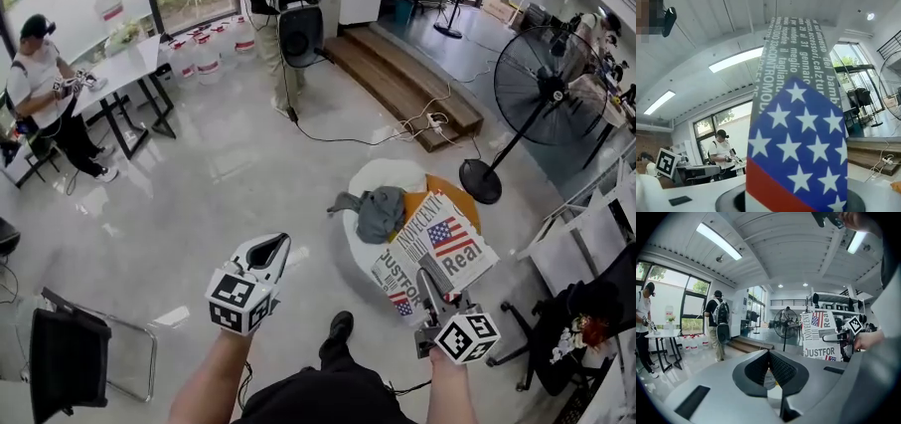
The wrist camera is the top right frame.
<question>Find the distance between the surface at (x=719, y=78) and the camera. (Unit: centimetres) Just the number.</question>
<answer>268</answer>
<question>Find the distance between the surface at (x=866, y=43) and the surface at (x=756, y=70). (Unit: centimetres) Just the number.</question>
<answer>706</answer>
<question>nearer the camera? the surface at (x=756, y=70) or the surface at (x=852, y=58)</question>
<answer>surface at (x=756, y=70)</answer>
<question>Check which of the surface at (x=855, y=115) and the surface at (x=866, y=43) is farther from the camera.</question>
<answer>surface at (x=866, y=43)</answer>
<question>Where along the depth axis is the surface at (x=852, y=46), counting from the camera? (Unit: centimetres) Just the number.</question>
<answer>432</answer>
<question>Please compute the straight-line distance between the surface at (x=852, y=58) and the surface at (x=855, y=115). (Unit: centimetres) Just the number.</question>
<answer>353</answer>
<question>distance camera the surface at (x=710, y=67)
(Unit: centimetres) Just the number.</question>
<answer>171</answer>
